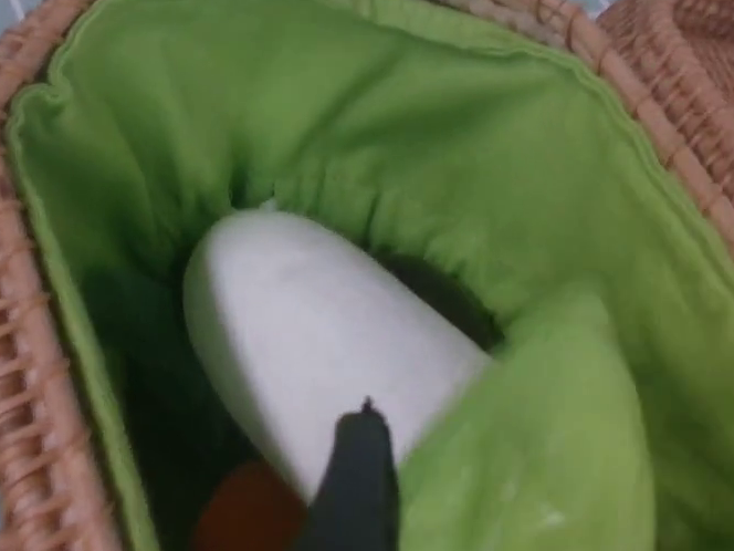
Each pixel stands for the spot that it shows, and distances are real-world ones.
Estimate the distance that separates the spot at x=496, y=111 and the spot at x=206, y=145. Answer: 7.7 centimeters
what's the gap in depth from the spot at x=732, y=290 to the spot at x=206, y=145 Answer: 4.0 centimeters
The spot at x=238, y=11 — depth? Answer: 24.9 centimeters
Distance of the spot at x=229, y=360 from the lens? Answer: 23.4 centimeters
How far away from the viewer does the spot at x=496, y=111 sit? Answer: 25.7 centimeters
